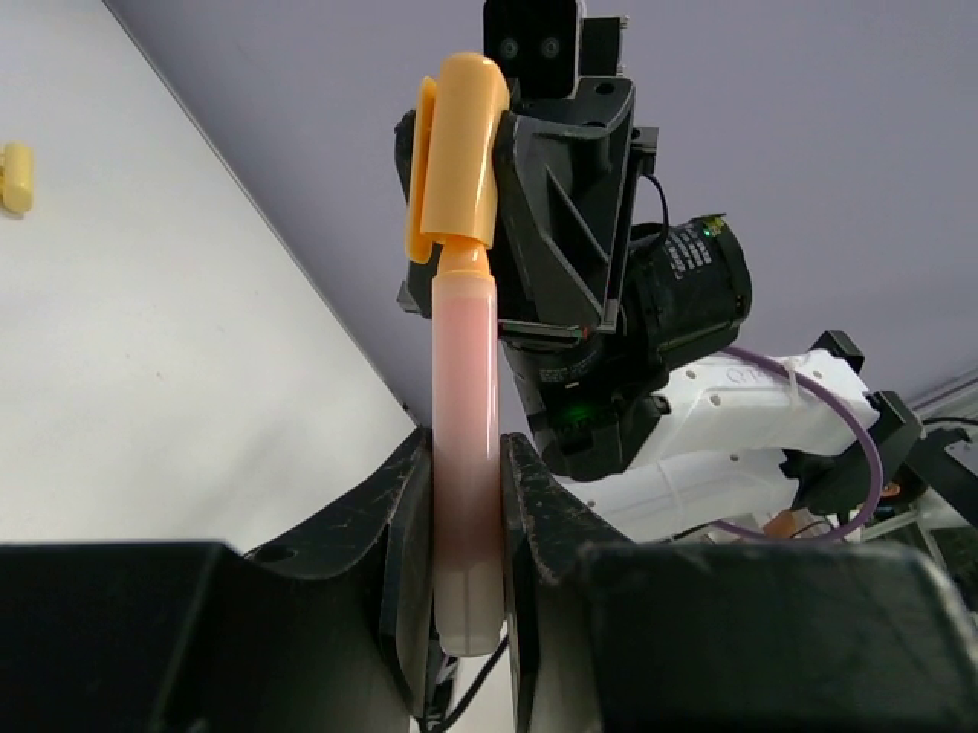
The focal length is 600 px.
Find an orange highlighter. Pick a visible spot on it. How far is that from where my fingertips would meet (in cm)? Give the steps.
Where the fingertips would meet: at (469, 440), depth ~ 14.9 cm
Orange highlighter: at (453, 197), depth ~ 12.8 cm
Forward = object depth - fingertip depth = 12.8 - 14.9 = -2.1 cm
Right of the fingertips ~ -0.3 cm
Down from the fingertips ~ -5.4 cm
Total distance = sqrt(forward**2 + right**2 + down**2) = sqrt((-2.1)**2 + (-0.3)**2 + (-5.4)**2) = 5.8 cm
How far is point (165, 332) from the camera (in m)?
0.423
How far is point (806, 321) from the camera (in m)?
0.704
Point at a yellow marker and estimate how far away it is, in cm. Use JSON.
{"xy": [16, 187], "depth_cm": 34.9}
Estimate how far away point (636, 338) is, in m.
0.300
